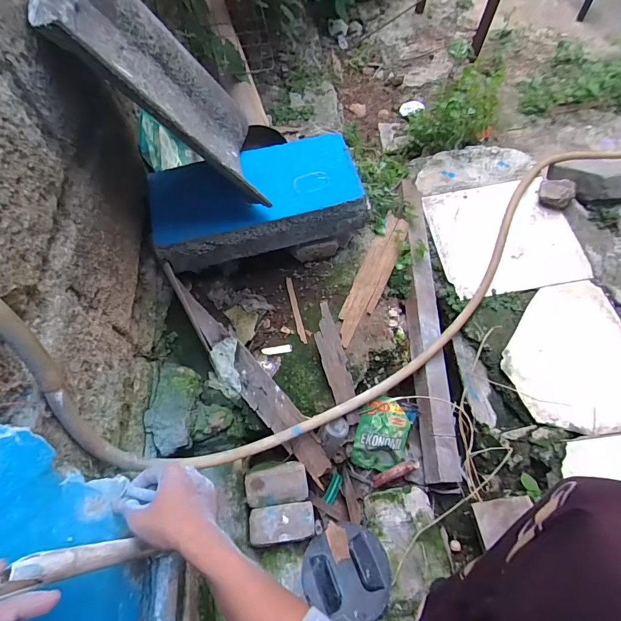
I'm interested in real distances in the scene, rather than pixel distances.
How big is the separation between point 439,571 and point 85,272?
27.30 inches

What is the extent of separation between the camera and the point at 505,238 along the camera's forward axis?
0.830 m

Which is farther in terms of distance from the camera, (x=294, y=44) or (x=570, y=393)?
(x=294, y=44)

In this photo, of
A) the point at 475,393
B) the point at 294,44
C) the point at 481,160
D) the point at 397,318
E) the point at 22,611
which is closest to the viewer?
the point at 22,611

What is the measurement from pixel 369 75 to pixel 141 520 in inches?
53.75

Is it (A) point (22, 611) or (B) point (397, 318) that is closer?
(A) point (22, 611)

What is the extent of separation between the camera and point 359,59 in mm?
1305

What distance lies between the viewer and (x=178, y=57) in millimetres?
619

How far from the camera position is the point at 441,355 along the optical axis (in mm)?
762

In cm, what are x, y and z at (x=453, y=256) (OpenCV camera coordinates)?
(31.6, -12.0, 84.3)

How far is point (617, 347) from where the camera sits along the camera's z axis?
754mm

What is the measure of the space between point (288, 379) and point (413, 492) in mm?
293

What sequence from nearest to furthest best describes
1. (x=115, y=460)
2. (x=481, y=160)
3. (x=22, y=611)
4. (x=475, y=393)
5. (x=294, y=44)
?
(x=22, y=611), (x=115, y=460), (x=475, y=393), (x=481, y=160), (x=294, y=44)

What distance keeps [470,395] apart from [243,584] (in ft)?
1.741

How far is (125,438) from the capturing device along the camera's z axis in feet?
1.850

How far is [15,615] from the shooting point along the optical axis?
0.225m

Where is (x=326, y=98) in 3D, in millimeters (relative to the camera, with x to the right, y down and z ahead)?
(47, -617, 1111)

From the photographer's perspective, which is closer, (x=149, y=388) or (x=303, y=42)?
(x=149, y=388)

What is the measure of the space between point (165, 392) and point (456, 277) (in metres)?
0.623

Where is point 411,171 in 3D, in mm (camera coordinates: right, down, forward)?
(261, -360, 990)

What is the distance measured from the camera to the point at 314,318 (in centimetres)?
77.5

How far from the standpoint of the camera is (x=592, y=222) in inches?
32.53

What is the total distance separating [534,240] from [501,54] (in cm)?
77.2
